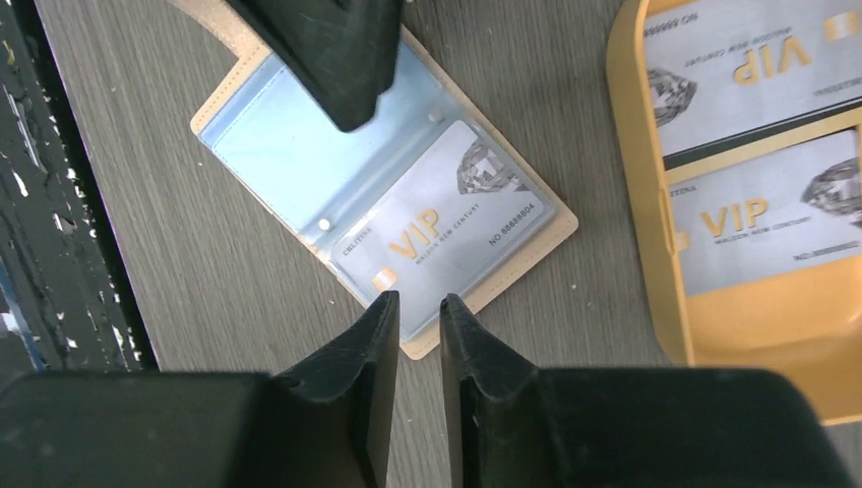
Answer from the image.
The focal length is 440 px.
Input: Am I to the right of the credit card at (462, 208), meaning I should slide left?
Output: No.
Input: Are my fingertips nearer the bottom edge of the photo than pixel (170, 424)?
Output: No.
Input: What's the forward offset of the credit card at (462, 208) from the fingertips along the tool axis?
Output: 55 millimeters.
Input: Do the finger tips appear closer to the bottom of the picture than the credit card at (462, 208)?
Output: Yes.
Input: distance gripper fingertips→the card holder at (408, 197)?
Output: 61 millimeters.
